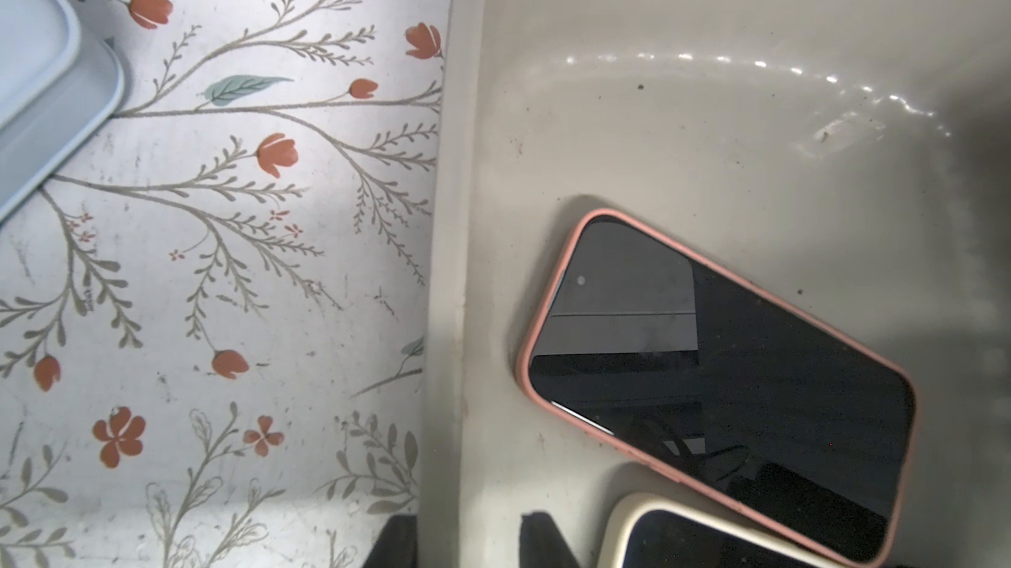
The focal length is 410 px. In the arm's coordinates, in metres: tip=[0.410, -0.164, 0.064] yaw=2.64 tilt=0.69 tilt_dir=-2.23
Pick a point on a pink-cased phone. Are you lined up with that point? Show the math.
Pink-cased phone: pixel (715, 380)
Where the gripper would land, going straight down: (464, 534)
Gap right in the picture ≈ 0.092 m
Gap up in the picture ≈ 0.034 m
Picture right, in the arm's axes = (cos(yaw), sin(yaw)) = (cos(2.64), sin(2.64)) = (-0.877, 0.481)
Picture up, in the arm's axes = (-sin(yaw), cos(yaw)) = (-0.481, -0.877)
Move = gap right · picture right + gap up · picture up = 0.092 · (-0.877, 0.481) + 0.034 · (-0.481, -0.877) = (-0.097, 0.014) m
Target = tip + move = (0.410, -0.164) + (-0.097, 0.014) = (0.313, -0.150) m
Length of the move = √((-0.097)² + 0.014²) = 0.098 m
Lined up (within 0.02 m)? 0.098 ≥ 0.02, so no
